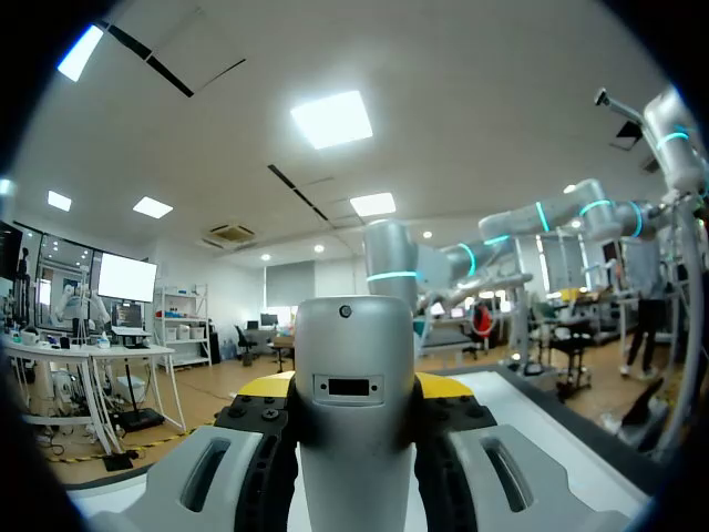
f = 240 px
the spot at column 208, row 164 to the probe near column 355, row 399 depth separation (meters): 1.9
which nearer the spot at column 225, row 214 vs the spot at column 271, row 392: spot at column 271, row 392
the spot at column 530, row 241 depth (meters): 4.0
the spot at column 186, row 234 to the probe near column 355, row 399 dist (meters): 4.9
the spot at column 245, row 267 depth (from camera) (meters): 5.5
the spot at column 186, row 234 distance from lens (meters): 3.6
